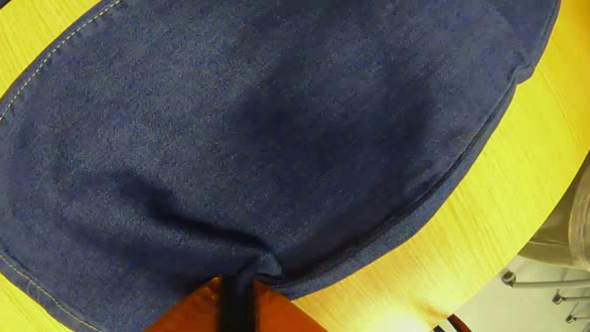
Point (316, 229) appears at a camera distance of 0.146 metres.
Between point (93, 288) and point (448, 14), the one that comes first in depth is point (93, 288).
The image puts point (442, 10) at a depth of 0.158 metres.
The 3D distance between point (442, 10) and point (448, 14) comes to 0.005 metres.
